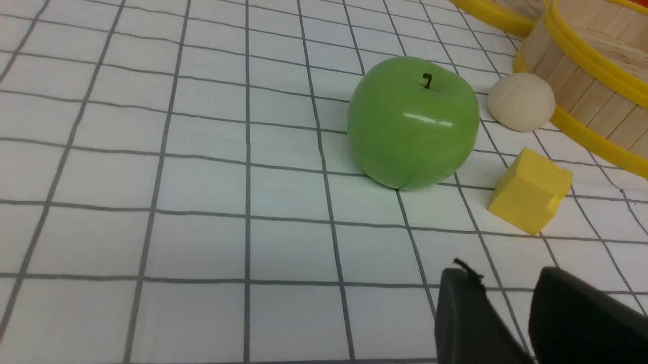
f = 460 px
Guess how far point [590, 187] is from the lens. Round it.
14 inches
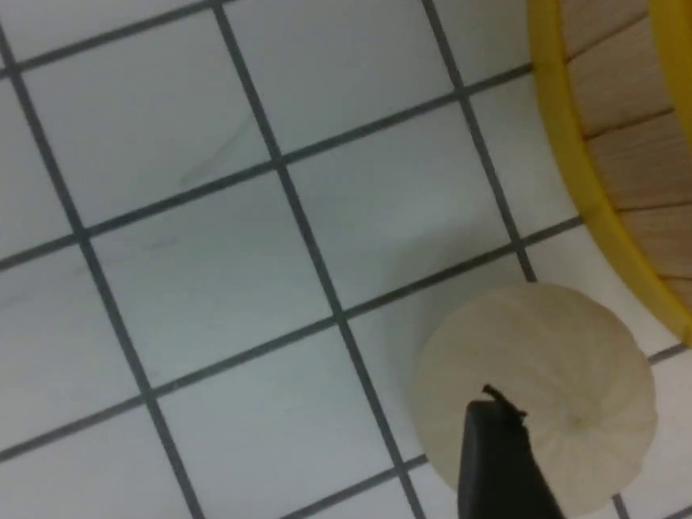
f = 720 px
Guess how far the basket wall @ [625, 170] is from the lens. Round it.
6 inches
